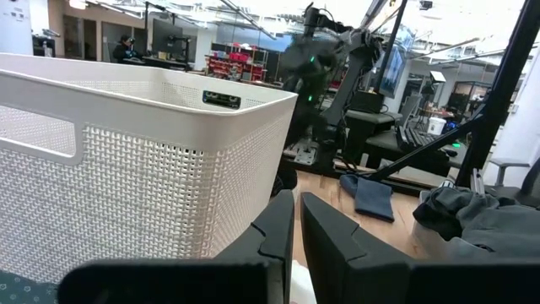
gripper pushed 20 centimeters where it points... still short of the dark fabric seen at [21, 290]? True or false?

False

left/right distance from the fingertips to the dark fabric seen at [21, 290]

22.6 centimeters left

From the gripper's perspective, how far above or below its aim is the dark fabric seen at [21, 290]?

13.4 centimeters down

